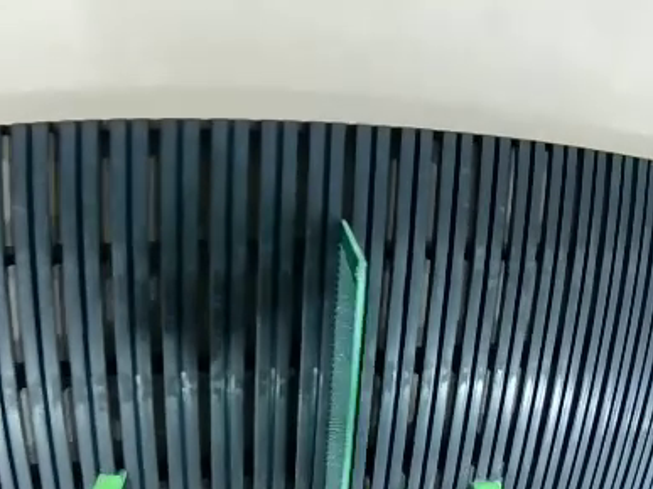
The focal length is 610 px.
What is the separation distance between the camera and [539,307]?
0.23 m

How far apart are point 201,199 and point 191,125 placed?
0.97 inches

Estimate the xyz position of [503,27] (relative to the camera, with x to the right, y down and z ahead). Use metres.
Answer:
(0.073, -0.090, 0.232)

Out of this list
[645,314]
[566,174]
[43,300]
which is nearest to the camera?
[43,300]

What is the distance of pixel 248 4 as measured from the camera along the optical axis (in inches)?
8.06

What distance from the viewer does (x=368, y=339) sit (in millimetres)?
213

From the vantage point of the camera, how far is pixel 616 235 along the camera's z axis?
23.8 centimetres

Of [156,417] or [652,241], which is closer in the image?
[156,417]

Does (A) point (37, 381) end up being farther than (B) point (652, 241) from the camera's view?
No

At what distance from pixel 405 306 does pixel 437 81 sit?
0.288 ft

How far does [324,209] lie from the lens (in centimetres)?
20.3

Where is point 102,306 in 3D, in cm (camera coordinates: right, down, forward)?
(-7.3, 1.9, 18.7)

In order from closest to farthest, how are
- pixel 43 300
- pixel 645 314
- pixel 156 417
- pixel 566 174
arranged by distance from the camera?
pixel 43 300 < pixel 156 417 < pixel 566 174 < pixel 645 314

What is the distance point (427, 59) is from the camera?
226mm

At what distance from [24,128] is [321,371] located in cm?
13.0

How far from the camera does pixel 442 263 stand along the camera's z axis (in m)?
0.22

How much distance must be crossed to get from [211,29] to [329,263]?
93mm

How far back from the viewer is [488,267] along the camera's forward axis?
0.22m

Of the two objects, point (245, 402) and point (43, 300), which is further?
point (245, 402)

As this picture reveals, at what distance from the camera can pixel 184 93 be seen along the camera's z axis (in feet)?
0.67

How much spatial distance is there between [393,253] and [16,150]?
0.429 ft

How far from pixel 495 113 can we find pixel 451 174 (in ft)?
0.15

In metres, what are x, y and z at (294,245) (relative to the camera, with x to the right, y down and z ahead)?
(-0.011, 0.000, 0.201)
